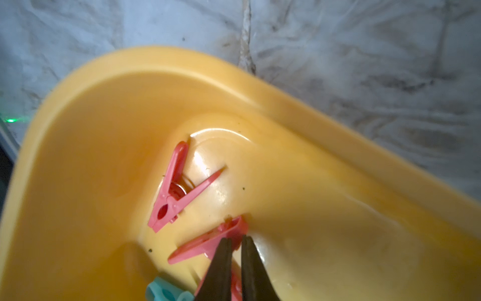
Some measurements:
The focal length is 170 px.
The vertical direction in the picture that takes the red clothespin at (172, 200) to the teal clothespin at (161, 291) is down.
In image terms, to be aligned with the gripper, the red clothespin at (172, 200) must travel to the right.
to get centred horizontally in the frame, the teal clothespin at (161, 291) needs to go right.
